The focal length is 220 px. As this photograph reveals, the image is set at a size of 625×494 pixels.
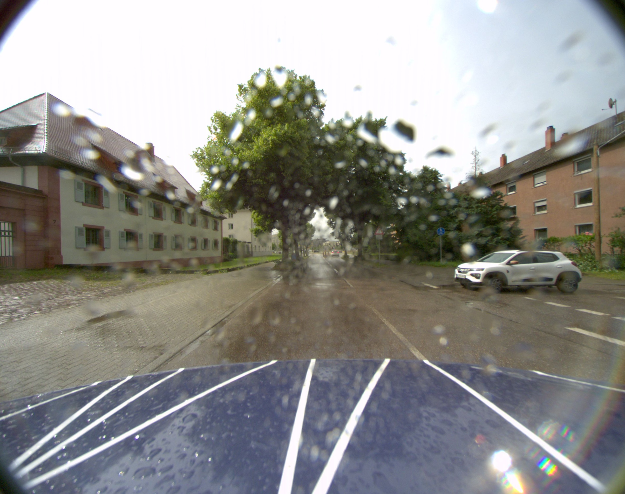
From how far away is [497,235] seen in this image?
60.0ft

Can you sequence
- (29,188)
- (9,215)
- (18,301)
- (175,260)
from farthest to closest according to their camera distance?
(175,260)
(29,188)
(9,215)
(18,301)

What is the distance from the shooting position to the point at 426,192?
2792cm

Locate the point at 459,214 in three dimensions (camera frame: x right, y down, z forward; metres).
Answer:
(12.43, -2.98, 18.72)

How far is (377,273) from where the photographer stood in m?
14.1

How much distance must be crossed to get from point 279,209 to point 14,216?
14.6 metres

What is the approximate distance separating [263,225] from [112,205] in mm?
12629

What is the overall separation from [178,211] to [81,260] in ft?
38.0

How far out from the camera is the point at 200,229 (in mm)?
28788

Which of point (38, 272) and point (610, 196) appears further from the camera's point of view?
point (610, 196)

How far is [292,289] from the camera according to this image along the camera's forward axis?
29.8 ft

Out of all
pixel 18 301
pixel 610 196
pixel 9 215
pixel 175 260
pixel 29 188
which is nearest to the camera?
pixel 18 301

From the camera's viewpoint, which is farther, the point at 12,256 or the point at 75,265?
the point at 75,265

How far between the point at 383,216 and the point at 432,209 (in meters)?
5.16

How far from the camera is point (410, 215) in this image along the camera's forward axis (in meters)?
29.3

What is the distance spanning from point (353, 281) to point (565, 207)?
22.8m

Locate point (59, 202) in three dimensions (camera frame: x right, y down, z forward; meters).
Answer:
(-15.16, -2.79, 13.11)

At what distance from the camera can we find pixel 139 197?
19003 mm

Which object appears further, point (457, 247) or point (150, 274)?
point (457, 247)

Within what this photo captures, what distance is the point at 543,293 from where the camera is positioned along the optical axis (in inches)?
308

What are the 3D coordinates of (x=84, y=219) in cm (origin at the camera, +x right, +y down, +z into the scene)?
(-1513, -198, 1452)

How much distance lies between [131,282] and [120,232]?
32.3ft

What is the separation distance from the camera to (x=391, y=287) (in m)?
9.37
